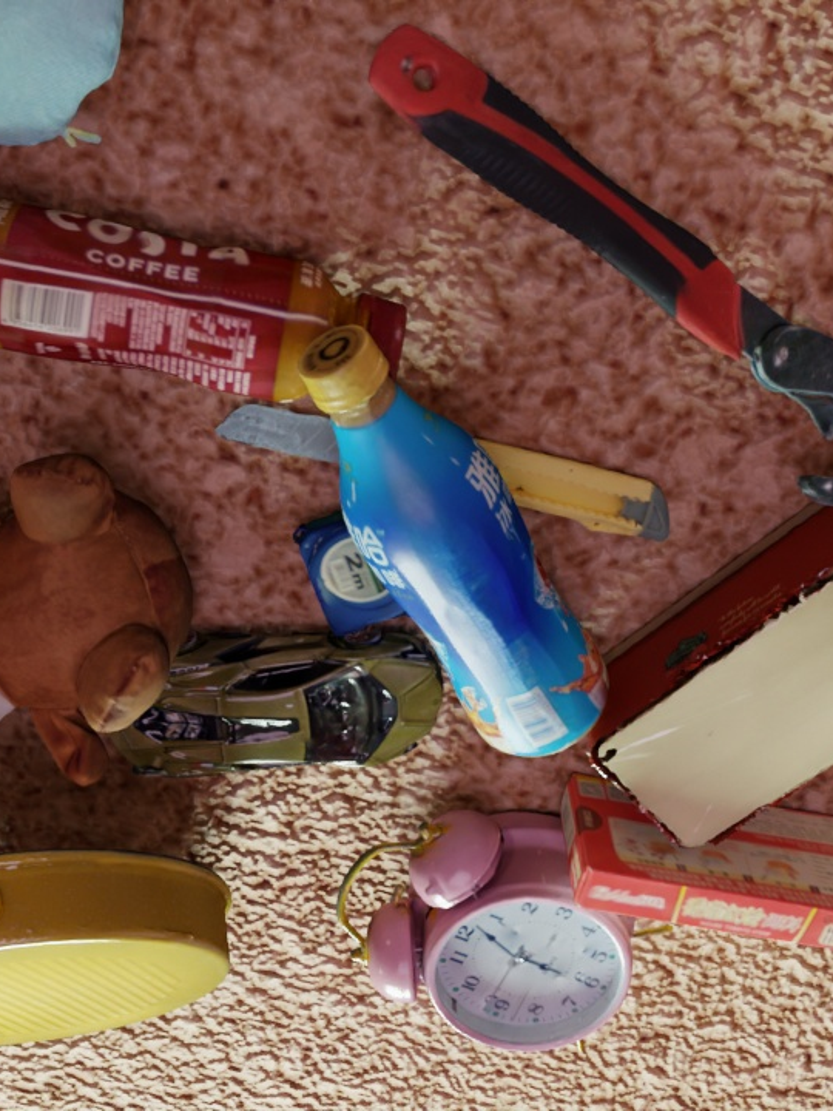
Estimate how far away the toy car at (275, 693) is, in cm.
65.9
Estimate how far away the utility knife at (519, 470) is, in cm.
61.6
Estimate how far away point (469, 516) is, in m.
0.546
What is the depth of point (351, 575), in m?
0.619
